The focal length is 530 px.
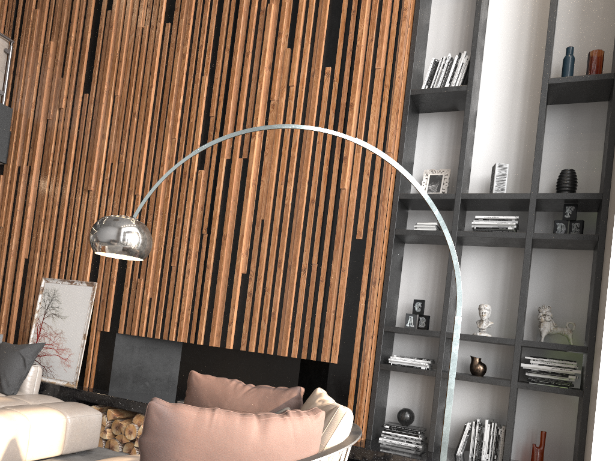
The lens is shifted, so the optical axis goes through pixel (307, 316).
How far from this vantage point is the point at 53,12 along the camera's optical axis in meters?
5.58

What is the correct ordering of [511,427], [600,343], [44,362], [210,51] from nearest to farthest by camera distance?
[600,343] < [511,427] < [210,51] < [44,362]

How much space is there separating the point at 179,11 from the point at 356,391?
384 cm

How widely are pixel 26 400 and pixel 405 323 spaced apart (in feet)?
10.4

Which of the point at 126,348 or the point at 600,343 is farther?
the point at 126,348

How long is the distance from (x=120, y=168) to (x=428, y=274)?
3047mm

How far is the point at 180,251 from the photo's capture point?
15.1 feet

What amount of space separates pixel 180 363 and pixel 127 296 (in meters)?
0.82

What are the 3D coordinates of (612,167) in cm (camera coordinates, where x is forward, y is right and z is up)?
(347, 201, 98)

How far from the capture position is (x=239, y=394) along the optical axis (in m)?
3.12

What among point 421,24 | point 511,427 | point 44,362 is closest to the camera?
point 511,427

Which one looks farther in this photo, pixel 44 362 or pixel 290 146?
pixel 44 362

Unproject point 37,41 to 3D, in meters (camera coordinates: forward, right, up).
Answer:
(5.64, -2.90, 2.95)

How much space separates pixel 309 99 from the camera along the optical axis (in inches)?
167

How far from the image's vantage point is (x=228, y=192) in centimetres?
445

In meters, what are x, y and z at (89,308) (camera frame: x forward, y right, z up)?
(4.95, -2.05, 0.07)

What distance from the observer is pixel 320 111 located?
4205mm

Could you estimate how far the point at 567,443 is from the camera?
12.3 ft

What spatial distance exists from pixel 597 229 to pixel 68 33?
538 centimetres

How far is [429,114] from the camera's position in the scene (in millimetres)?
4340

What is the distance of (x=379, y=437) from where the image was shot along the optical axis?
4024 millimetres

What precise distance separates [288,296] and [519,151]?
6.86 feet

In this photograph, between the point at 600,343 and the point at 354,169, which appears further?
the point at 354,169
